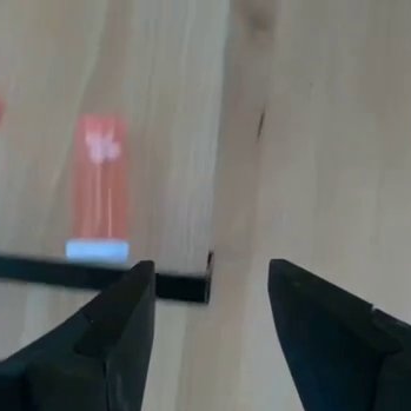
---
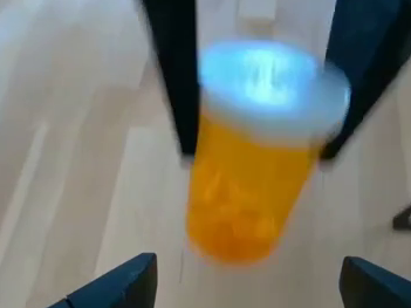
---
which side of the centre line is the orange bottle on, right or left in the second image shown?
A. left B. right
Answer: B.
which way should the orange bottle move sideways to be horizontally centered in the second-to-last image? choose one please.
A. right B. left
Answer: A.
